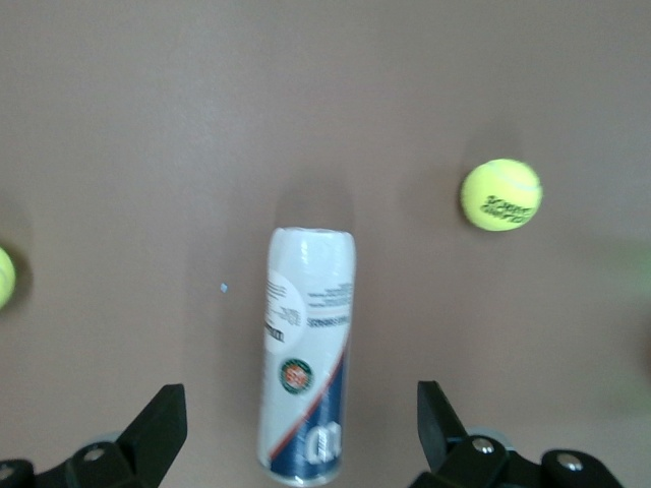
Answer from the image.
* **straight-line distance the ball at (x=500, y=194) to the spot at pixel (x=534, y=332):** 18.5 cm
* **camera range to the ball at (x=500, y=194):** 34.9 cm
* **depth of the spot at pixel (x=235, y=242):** 36.6 cm
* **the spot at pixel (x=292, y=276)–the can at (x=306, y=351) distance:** 6.2 cm
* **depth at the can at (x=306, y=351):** 31.7 cm
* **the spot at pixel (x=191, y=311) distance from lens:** 36.6 cm
